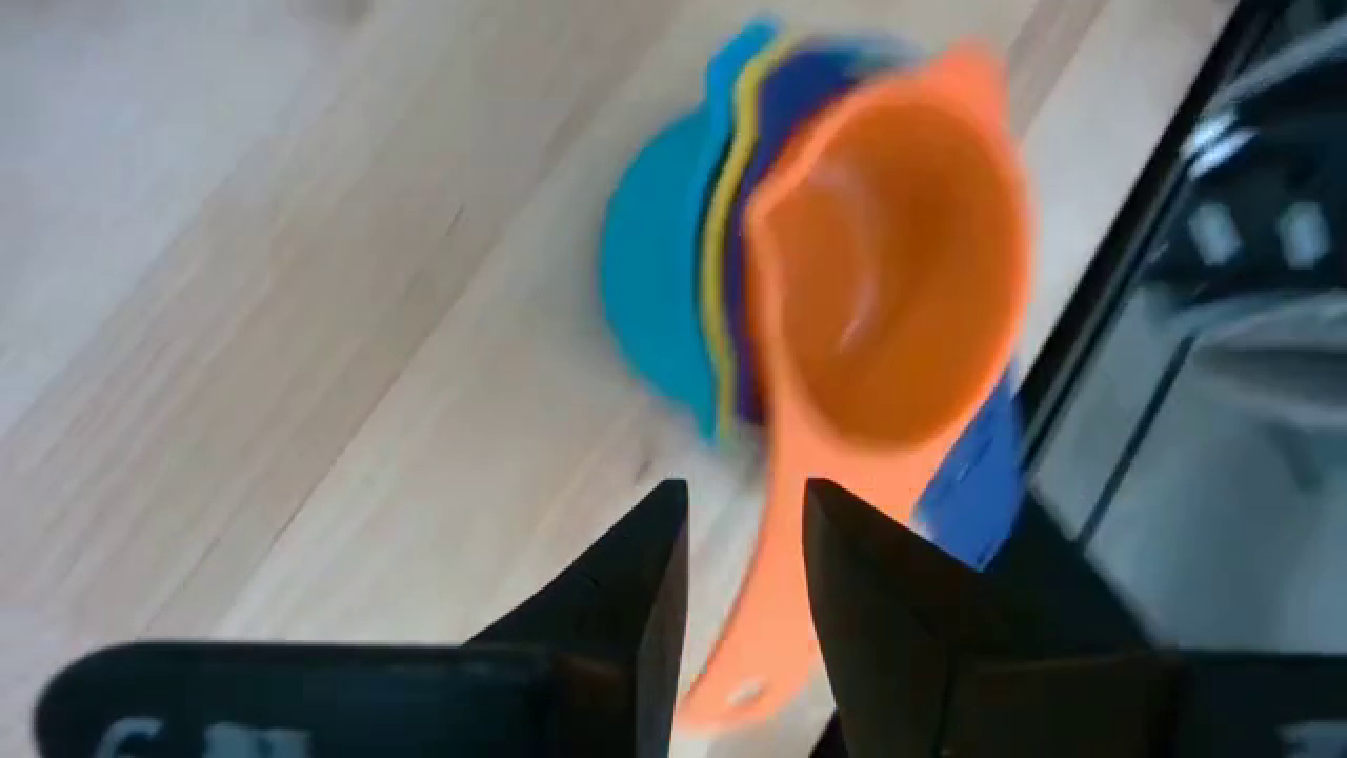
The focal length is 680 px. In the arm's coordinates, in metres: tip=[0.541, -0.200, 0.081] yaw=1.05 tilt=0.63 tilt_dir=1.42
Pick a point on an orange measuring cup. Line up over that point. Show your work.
Orange measuring cup: at (887, 222)
Going straight down, the gripper lands at: (562, 433)
Gap right in the picture: about 0.058 m
Gap up in the picture: about 0.049 m
Picture right, in the arm's axes = (cos(yaw), sin(yaw)) = (cos(1.05), sin(1.05)) = (0.498, 0.867)
Picture up, in the arm's axes = (-sin(yaw), cos(yaw)) = (-0.867, 0.498)
Move = gap right * picture right + gap up * picture up = 0.058 * (0.498, 0.867) + 0.049 * (-0.867, 0.498) = (-0.014, 0.075) m
New position = tip + move = (0.541, -0.200) + (-0.014, 0.075) = (0.527, -0.125) m
Length of the move = sqrt((-0.014)^2 + 0.075^2) = 0.076 m
Lined up already (within 0.02 m)? 0.076 >= 0.02, so no
